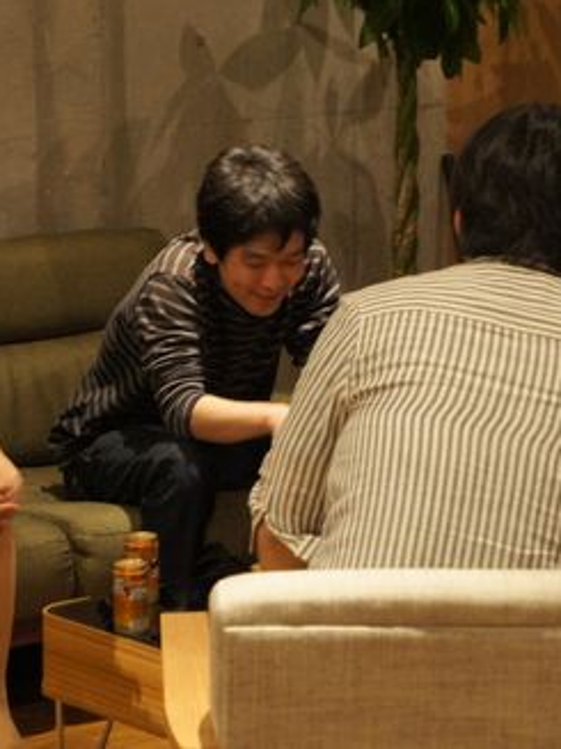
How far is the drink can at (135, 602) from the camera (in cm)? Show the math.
Edge pixels: (132, 557), (135, 637)
True span ≈ 12.0 cm
Span in the image = sqrt((135 - 132)^2 + (637 - 557)^2) = 80 px
Focal length ≈ 3090 px
Depth = focal length * true span / span in the image = 3090 * 12.0 / 80 = 463.5 cm
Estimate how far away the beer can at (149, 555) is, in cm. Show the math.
Edge pixels: (156, 534), (157, 604)
True span ≈ 10.7 cm
Span in the image = sqrt((157 - 156)^2 + (604 - 534)^2) = 70 px
Depth = focal length * true span / span in the image = 3090 * 10.7 / 70 = 472.3 cm
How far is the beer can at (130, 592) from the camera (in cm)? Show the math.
Edge pixels: (131, 557), (134, 637)
True span ≈ 11.9 cm
Span in the image = sqrt((134 - 131)^2 + (637 - 557)^2) = 80 px
Depth = focal length * true span / span in the image = 3090 * 11.9 / 80 = 459.6 cm
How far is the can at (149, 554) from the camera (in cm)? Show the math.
Edge pixels: (156, 534), (157, 602)
True span ≈ 10.5 cm
Span in the image = sqrt((157 - 156)^2 + (602 - 534)^2) = 68 px
Depth = focal length * true span / span in the image = 3090 * 10.5 / 68 = 477.1 cm
